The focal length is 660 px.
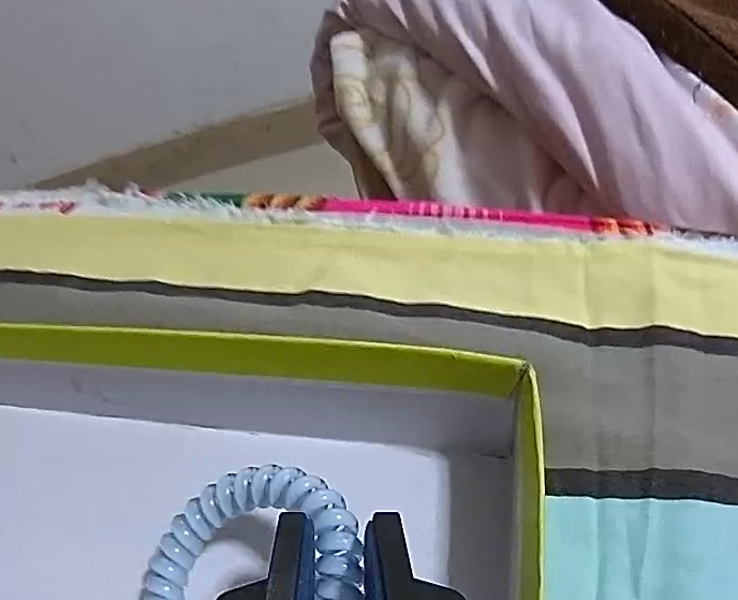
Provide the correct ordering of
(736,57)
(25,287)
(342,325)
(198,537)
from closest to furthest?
(198,537)
(342,325)
(25,287)
(736,57)

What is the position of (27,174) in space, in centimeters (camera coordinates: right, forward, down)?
(-63.5, 111.0, -25.0)

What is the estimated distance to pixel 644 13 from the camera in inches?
14.56

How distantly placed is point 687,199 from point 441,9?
0.715ft

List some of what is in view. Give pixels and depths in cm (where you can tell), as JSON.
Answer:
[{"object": "rolled pink quilt", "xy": [551, 76], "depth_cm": 35.6}, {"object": "light blue spiral hair tie", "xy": [229, 507]}]

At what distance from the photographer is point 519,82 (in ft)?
1.218

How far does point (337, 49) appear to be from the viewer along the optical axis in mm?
491

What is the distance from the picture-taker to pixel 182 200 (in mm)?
247

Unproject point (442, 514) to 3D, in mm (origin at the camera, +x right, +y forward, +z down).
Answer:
(18, 148, 50)

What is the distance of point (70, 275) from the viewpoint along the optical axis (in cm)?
22.3

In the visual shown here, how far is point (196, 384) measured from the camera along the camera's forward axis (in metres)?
0.162

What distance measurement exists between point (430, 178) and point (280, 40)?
827 mm

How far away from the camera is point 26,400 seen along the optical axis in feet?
0.582

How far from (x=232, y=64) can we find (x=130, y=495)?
109.4cm

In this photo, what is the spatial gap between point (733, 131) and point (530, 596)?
0.297 m

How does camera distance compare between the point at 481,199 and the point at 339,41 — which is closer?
the point at 481,199

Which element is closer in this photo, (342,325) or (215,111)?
(342,325)

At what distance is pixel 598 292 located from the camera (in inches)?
7.73
